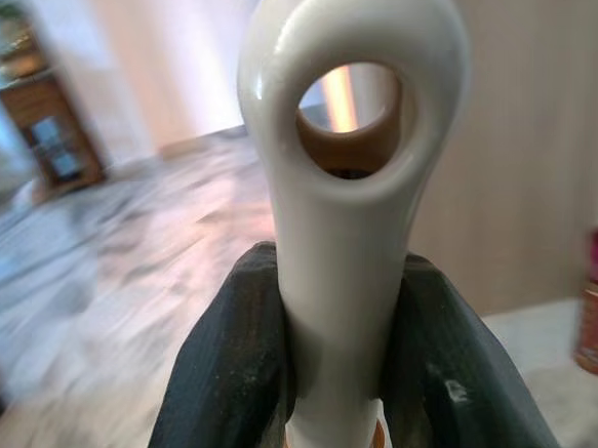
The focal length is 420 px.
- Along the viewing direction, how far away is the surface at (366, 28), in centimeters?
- about 7.1 centimeters
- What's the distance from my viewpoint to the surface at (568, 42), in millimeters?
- about 794 millimeters
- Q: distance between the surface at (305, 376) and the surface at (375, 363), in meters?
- about 0.013 meters
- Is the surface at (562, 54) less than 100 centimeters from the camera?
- yes
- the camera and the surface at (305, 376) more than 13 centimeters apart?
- no
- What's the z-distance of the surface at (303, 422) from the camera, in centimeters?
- about 8.4 centimeters
